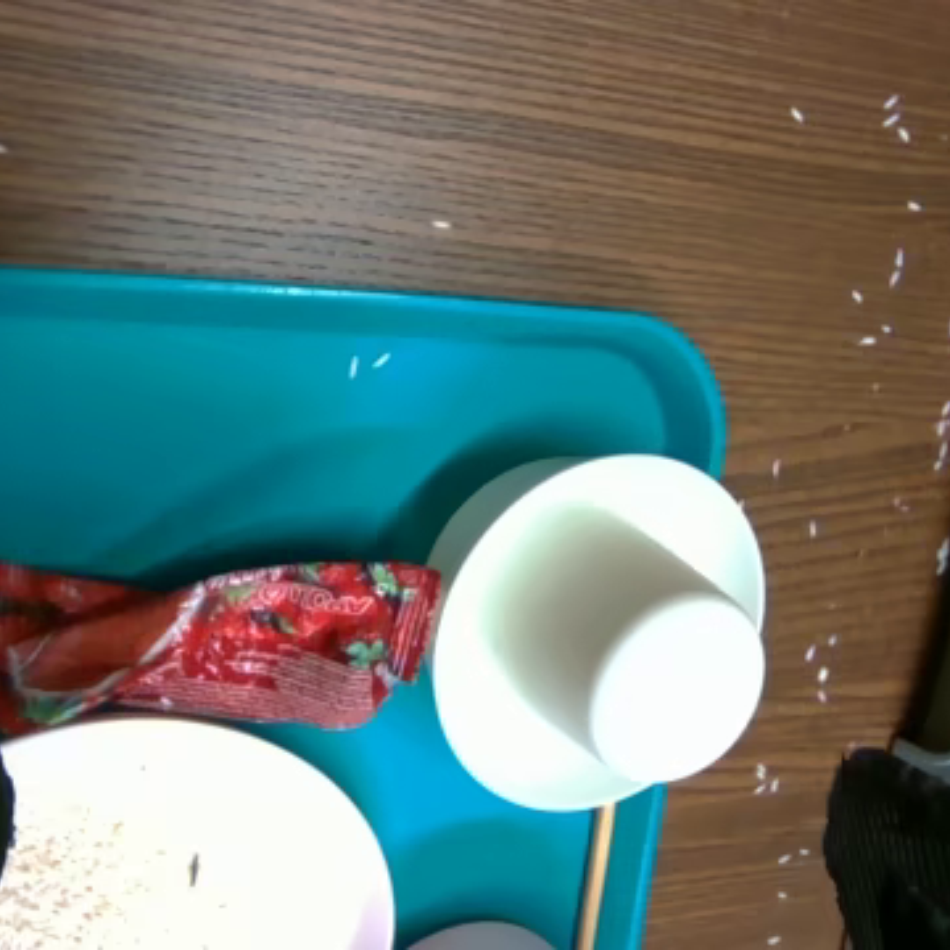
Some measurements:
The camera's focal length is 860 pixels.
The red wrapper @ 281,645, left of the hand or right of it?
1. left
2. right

1

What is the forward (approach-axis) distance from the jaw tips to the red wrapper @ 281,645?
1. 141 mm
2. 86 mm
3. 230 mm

1

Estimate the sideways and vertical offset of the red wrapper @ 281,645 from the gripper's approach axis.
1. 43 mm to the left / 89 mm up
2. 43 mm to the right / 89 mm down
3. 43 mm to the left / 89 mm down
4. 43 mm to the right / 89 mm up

3

